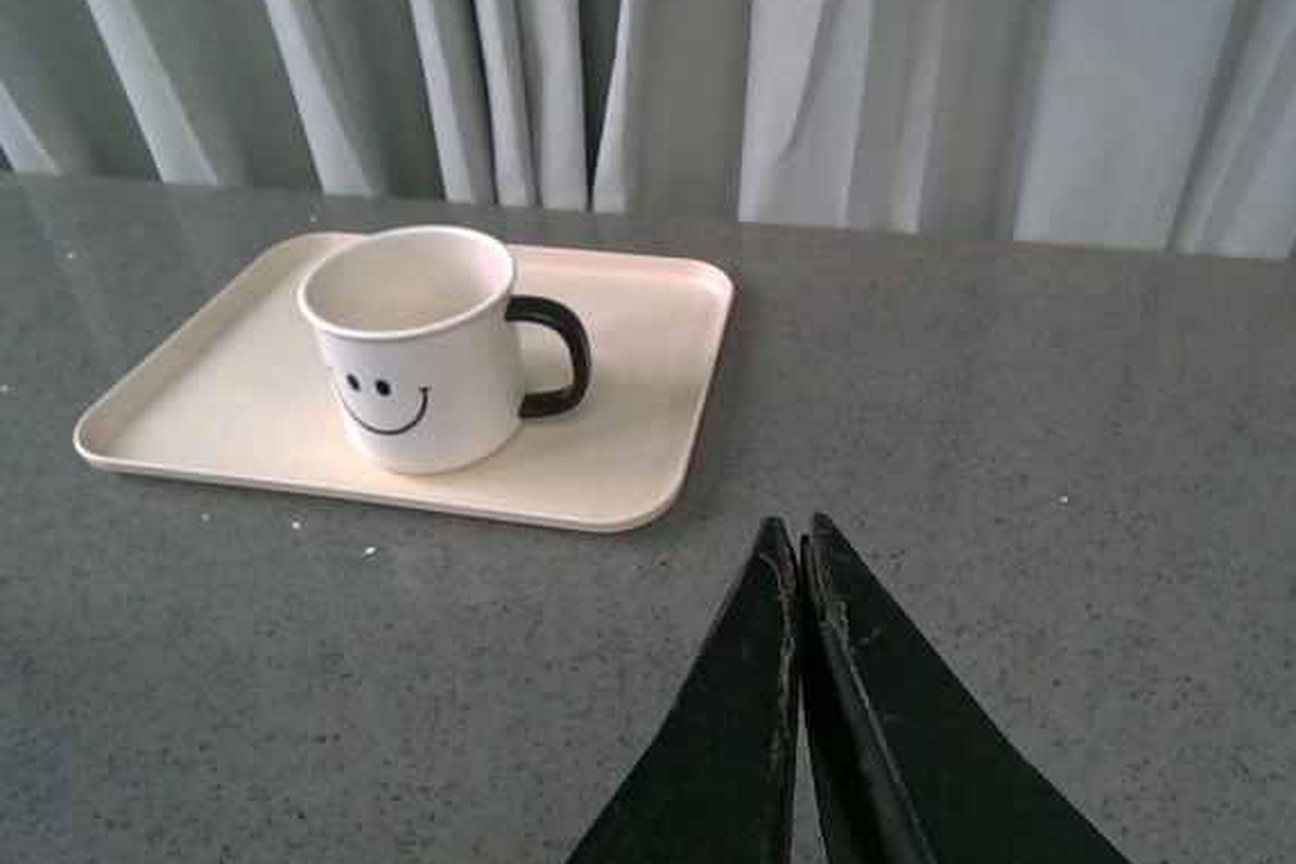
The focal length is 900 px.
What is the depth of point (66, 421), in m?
0.47
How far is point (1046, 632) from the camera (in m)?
0.36
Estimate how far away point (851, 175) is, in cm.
60.4
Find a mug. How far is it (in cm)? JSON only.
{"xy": [415, 308], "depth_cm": 45.9}
